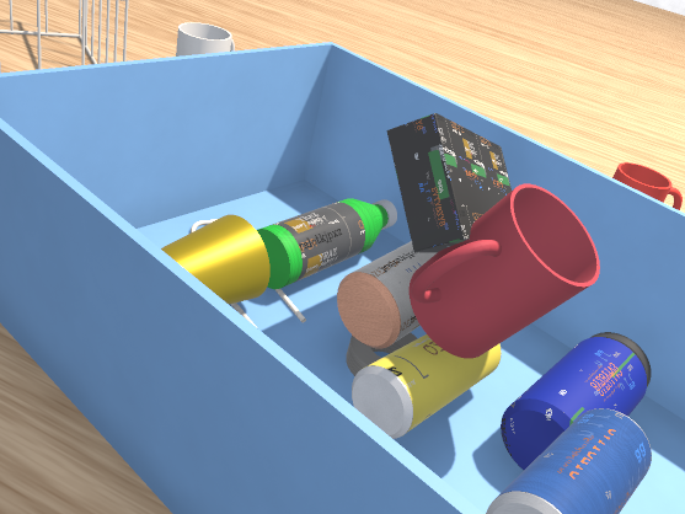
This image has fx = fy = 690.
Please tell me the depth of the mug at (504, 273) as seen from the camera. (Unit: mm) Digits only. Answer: 450
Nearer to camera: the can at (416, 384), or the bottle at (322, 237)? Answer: can
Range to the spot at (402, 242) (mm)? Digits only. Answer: 760
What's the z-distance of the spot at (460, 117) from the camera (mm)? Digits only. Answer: 668
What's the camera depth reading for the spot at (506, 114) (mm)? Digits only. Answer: 1216
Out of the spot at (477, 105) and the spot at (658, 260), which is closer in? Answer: spot at (658, 260)
